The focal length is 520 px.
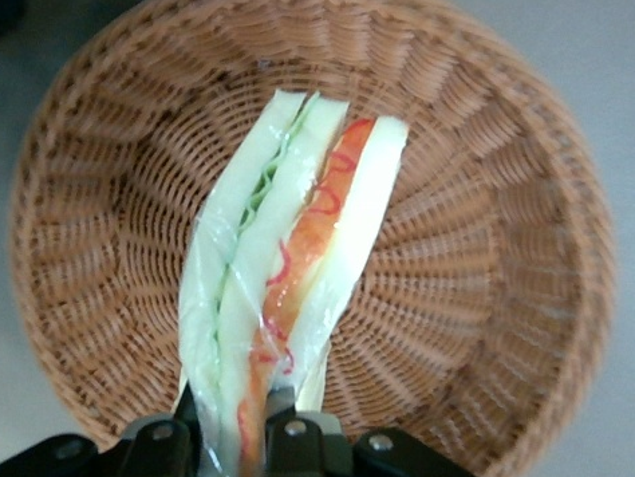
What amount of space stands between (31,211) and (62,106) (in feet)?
0.189

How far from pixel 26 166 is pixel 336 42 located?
16.2 centimetres

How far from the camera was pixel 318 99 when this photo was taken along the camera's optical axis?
0.158 m

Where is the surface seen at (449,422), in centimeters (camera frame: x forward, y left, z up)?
(29.0, -7.2, -10.1)

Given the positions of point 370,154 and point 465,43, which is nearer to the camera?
point 370,154

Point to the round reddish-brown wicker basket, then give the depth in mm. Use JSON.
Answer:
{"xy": [492, 225], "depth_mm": 267}

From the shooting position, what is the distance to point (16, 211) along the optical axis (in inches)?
10.09

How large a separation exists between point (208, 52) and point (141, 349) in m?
0.180

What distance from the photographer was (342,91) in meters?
0.256

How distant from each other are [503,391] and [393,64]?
6.83 inches

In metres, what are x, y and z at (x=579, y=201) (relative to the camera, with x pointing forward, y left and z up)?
(0.218, -0.109, 0.016)

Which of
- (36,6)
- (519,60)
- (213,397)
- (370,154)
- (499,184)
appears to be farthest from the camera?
(36,6)

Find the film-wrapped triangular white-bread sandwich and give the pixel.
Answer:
(275,280)

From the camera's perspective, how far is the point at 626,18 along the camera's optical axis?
24.4 cm

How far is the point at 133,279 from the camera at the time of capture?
12.14 inches

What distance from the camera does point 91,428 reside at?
292mm

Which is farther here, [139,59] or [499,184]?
[499,184]

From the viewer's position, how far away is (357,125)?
15.3 centimetres

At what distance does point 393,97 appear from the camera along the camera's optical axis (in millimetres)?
255
